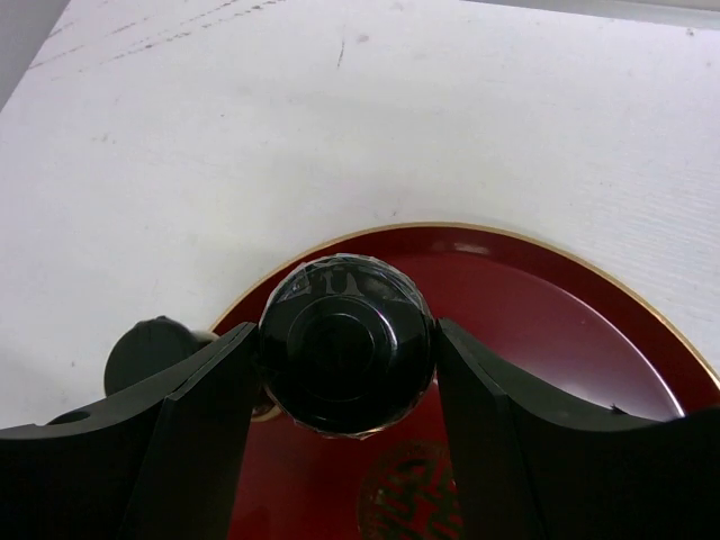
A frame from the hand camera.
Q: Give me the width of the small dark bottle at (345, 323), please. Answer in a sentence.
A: The span of the small dark bottle at (345, 323) from edge to edge is 51mm.
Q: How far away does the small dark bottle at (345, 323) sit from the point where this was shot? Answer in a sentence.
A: The distance from the camera to the small dark bottle at (345, 323) comes out to 128mm.
